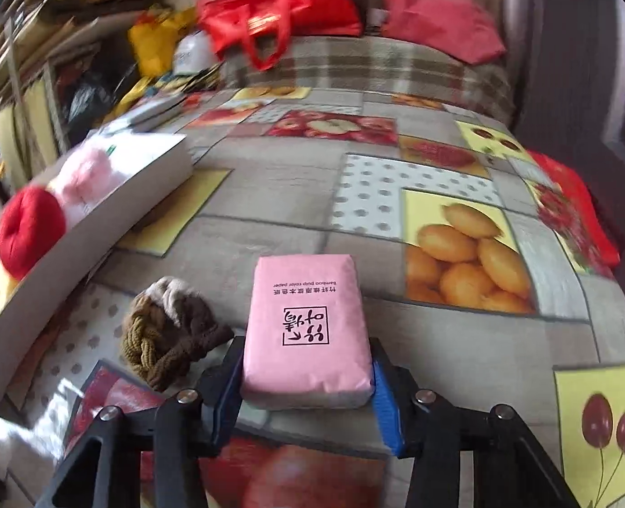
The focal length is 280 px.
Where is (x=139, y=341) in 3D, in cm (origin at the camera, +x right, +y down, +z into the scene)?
(-8.2, 4.0, 11.0)

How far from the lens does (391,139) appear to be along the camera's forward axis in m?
0.31

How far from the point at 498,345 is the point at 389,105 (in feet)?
1.41

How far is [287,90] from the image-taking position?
0.50m

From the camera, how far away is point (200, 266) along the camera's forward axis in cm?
17.0

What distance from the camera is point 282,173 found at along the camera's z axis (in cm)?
24.9

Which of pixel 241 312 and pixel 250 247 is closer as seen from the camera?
pixel 241 312

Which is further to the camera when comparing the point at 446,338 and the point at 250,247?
the point at 250,247

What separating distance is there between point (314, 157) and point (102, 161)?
0.670 feet

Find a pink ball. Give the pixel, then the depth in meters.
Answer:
(84, 175), 0.170 meters

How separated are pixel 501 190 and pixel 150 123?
52.9cm

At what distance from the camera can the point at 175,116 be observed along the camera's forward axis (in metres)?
0.44

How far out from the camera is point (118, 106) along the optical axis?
743mm

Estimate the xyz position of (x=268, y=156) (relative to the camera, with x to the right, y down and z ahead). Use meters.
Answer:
(-0.045, -0.101, 0.275)

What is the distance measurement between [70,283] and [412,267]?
9.58 inches

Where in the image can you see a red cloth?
(585, 204)

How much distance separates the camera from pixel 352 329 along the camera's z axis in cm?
10.4

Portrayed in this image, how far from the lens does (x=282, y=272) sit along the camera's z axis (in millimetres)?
127

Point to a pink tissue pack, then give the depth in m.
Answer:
[307, 331], 0.103 m

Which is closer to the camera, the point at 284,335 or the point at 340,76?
the point at 284,335
